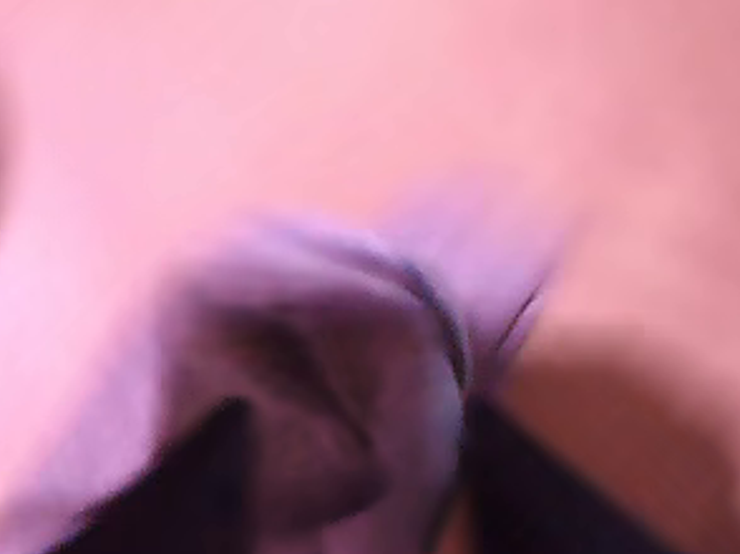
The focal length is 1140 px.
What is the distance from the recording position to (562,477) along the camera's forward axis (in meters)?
0.11

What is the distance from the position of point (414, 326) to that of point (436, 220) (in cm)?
2.3

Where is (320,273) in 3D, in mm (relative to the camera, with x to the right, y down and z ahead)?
(-10, -1, 234)

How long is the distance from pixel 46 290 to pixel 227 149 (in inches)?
1.81

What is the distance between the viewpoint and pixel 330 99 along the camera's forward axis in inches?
9.42

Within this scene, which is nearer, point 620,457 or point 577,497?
point 577,497

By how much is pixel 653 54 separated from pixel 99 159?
0.409 feet

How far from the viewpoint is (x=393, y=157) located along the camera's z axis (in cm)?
24.1

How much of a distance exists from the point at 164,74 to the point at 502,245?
8.0 centimetres

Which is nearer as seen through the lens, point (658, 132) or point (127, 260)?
point (127, 260)

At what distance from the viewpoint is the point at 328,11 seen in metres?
0.24

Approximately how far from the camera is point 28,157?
0.738 ft

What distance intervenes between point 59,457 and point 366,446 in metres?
0.06

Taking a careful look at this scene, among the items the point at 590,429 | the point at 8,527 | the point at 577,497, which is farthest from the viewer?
the point at 590,429

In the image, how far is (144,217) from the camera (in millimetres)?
229

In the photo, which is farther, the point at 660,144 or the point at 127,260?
the point at 660,144

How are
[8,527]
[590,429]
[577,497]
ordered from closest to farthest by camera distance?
[577,497], [8,527], [590,429]

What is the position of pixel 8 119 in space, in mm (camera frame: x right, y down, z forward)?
(-72, -31, 225)

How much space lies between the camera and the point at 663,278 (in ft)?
0.83

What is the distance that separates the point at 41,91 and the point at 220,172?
0.04 meters

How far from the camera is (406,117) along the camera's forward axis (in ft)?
0.80

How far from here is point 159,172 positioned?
0.23 metres

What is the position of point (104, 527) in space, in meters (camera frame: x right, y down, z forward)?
(-0.023, 0.022, 0.100)
